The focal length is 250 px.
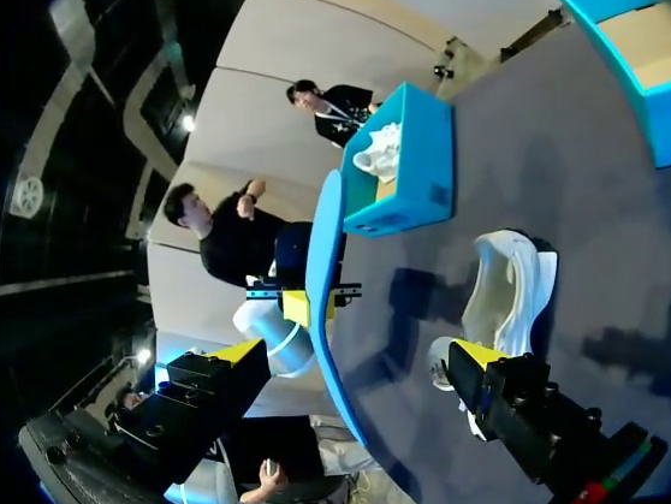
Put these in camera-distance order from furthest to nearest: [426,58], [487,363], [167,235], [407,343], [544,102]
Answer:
1. [426,58]
2. [167,235]
3. [407,343]
4. [544,102]
5. [487,363]

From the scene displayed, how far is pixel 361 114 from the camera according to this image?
1.569 meters

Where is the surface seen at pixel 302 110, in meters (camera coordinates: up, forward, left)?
(1.122, 1.781, 0.284)

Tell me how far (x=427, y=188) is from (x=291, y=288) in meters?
0.328

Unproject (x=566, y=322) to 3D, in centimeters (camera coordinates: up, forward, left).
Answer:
(-9.2, 21.0, -28.9)

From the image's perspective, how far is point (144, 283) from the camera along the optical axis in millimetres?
4655

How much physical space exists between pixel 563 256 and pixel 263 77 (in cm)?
215.8

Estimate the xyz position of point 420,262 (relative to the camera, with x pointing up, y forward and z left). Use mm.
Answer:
(-25, 550, -191)

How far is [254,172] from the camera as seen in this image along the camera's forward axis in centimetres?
185.5

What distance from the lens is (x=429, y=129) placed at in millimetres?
472

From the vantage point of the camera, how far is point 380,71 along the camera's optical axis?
1.741m

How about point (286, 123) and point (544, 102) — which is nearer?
point (544, 102)

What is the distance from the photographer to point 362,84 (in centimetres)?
178.8

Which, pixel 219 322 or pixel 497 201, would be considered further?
pixel 219 322

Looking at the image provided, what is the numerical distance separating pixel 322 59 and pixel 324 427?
2.492 meters

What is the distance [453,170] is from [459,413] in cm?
48.6

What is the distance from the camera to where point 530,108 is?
0.289 meters

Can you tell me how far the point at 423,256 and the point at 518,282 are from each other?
315mm

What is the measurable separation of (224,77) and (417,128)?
6.243 feet

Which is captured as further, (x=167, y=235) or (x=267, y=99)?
(x=267, y=99)

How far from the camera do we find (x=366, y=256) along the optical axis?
829 mm

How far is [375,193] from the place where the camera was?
0.829 m

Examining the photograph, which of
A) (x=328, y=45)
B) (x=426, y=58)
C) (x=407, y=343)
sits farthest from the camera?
(x=426, y=58)
